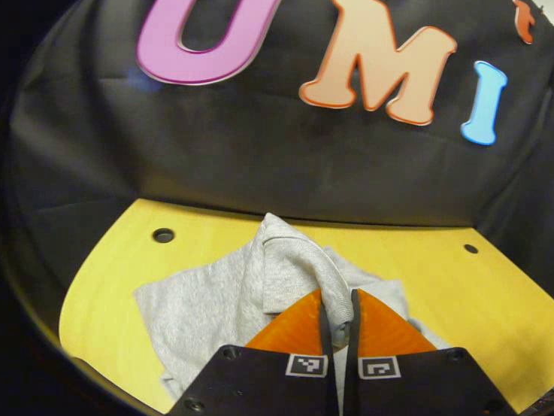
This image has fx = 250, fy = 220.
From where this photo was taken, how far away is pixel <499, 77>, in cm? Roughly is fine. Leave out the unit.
31
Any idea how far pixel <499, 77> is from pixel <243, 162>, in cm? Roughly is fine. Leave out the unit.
67
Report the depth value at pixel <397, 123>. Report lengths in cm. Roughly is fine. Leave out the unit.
44
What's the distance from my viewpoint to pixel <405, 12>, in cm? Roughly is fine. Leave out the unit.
26
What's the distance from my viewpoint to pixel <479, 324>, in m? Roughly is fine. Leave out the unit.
0.30
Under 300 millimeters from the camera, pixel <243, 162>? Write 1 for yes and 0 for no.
0
